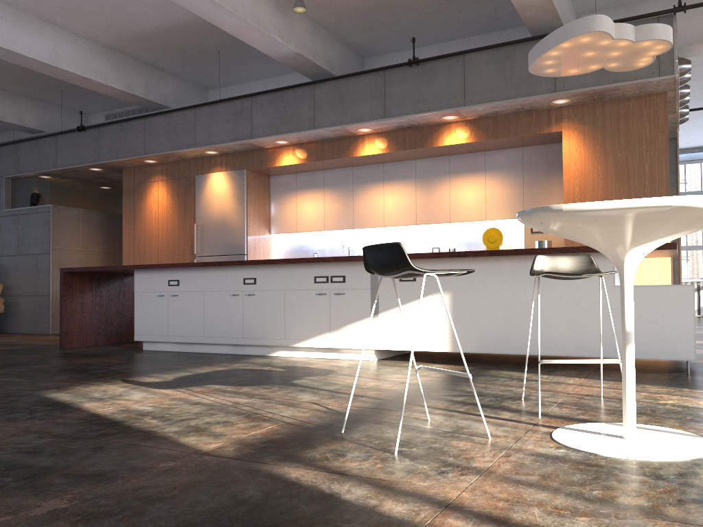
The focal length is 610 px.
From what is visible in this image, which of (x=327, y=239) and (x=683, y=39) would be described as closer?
(x=683, y=39)

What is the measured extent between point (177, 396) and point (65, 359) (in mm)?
2943

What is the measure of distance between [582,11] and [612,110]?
59.1 inches

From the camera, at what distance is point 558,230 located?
96.6 inches

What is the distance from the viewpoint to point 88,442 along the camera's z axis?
8.46 feet

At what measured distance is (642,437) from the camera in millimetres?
2540

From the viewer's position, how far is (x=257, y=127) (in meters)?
8.19

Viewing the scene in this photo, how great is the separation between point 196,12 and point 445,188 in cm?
368

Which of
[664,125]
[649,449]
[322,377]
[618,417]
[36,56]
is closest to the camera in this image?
[649,449]

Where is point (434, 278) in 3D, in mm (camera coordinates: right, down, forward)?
(494, 13, 5286)

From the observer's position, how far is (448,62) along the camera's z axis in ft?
22.9

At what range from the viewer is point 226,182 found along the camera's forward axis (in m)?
8.96

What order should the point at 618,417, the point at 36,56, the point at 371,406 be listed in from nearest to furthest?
the point at 618,417 < the point at 371,406 < the point at 36,56

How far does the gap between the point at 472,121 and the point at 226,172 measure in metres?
3.75

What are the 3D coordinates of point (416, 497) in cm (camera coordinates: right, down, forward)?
(12, 67, 184)

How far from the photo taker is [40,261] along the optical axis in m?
10.2

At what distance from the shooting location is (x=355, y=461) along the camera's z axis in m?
2.24

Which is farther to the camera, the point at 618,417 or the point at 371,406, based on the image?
the point at 371,406

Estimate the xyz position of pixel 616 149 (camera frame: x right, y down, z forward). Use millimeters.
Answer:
(2604, -1381, 6615)

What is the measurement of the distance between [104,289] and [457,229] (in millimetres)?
4683

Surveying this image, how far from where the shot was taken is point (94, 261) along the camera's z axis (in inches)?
425

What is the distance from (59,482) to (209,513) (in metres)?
0.66

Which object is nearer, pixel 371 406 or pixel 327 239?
pixel 371 406
